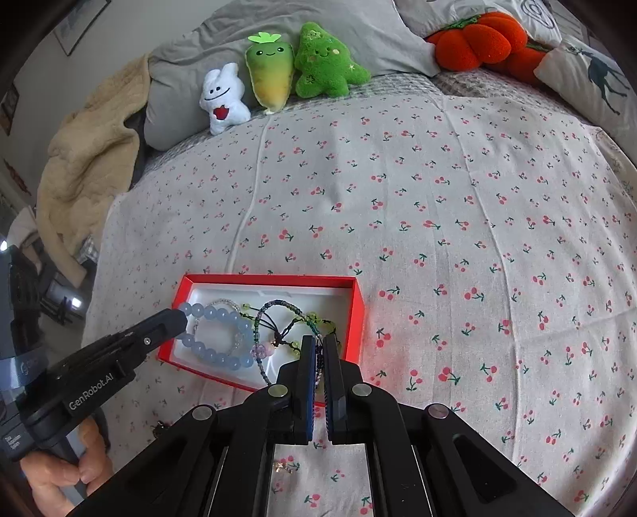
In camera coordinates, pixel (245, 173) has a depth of 13.7 inches.
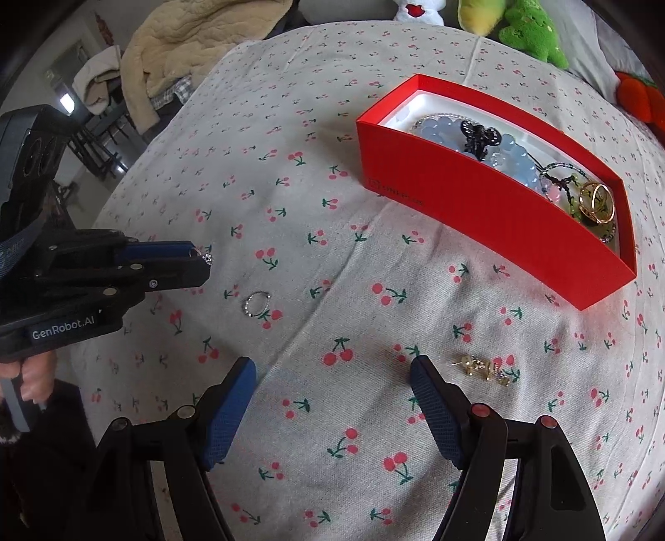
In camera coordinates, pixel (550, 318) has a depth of 4.3 inches.
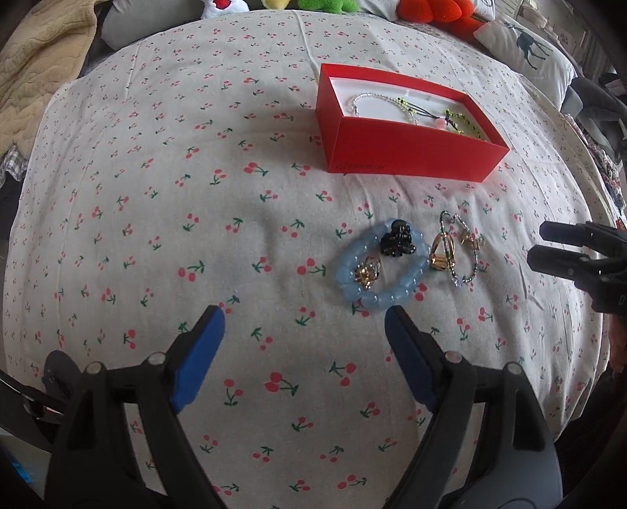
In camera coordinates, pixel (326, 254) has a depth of 6.2 inches.
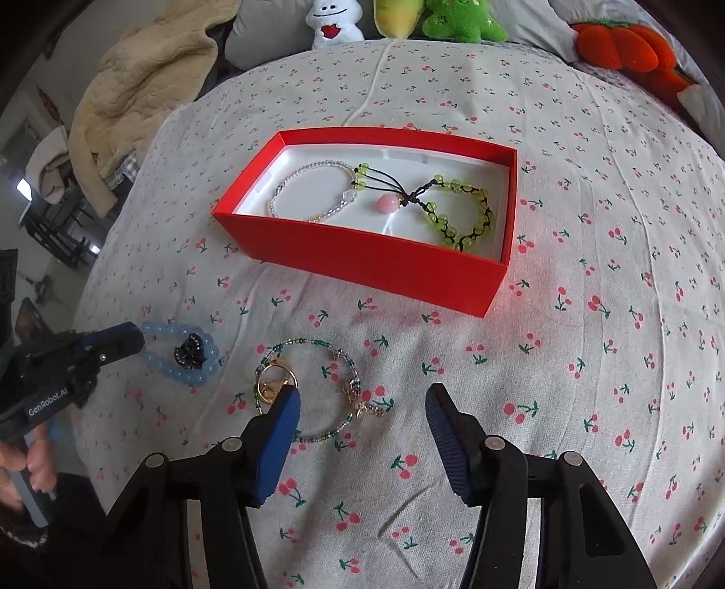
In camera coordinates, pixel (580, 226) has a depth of 6.1 inches.
